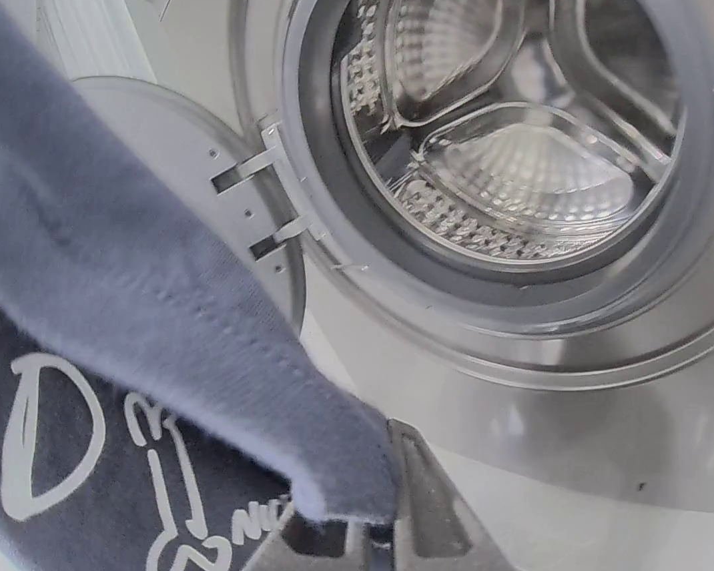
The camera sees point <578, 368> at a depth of 26 cm.
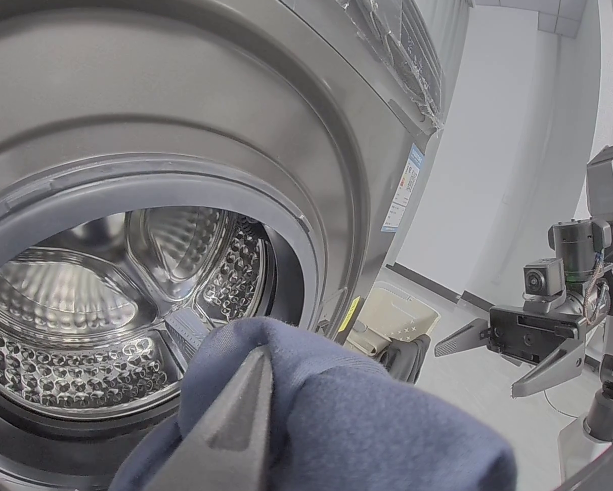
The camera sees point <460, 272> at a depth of 227 cm.
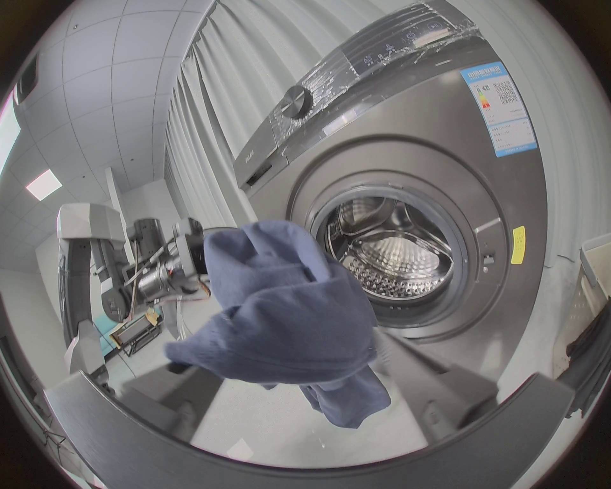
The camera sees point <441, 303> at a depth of 24 cm.
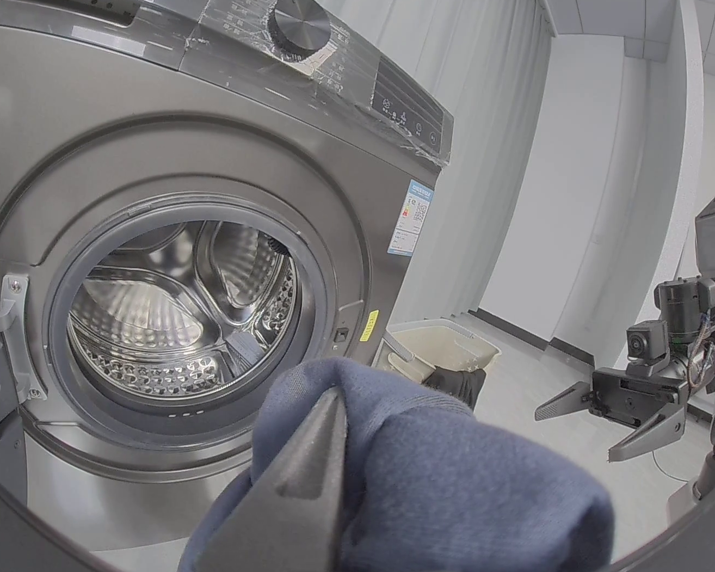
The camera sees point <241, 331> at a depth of 65 cm.
